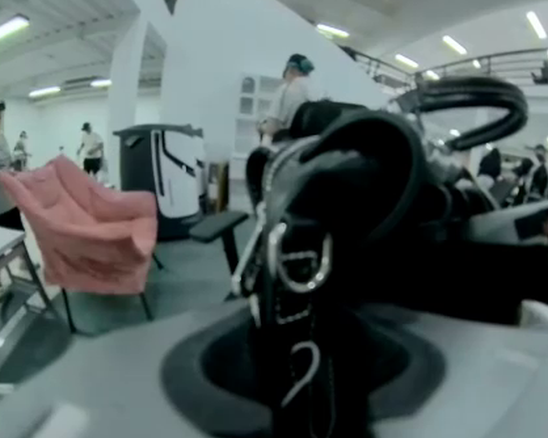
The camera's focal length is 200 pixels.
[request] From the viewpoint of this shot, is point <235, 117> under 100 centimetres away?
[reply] nope
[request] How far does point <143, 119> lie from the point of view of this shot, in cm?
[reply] 346.6 centimetres
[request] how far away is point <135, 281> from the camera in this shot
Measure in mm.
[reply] 887 millimetres
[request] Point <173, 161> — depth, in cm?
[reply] 159.1 centimetres
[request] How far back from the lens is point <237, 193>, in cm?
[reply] 238.1 centimetres
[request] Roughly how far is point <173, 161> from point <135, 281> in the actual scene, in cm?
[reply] 107.3 centimetres
